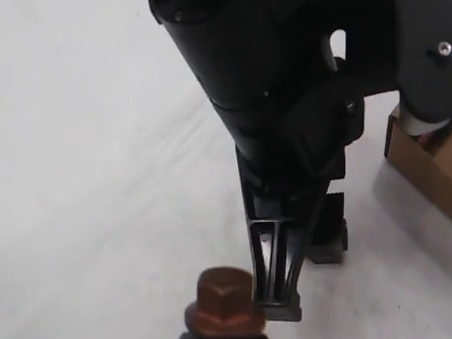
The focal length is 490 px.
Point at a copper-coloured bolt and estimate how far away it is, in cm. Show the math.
Position in the image: (224, 312)
Endpoints: (225, 268), (225, 338)
Apparent span = 338 - 268 = 70 px
True span ≈ 1.5 cm
Distance = focal length × true span / apparent span = 490 × 1.5 / 70 = 10.5 cm
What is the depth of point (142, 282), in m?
0.333
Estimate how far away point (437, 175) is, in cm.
29.4
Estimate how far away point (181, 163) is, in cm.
36.5
